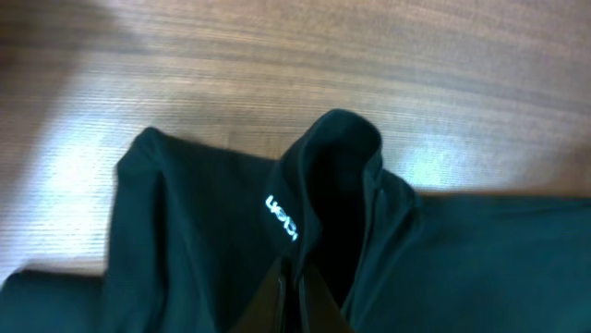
**Which is farther out, the spot at (570, 118) or the spot at (96, 136)?**
spot at (570, 118)

**Which is farther out, the spot at (366, 310) or the spot at (241, 64)?**
spot at (366, 310)

**How far back from the lens is the spot at (495, 303)? (in cm) Digits only.**
27.1

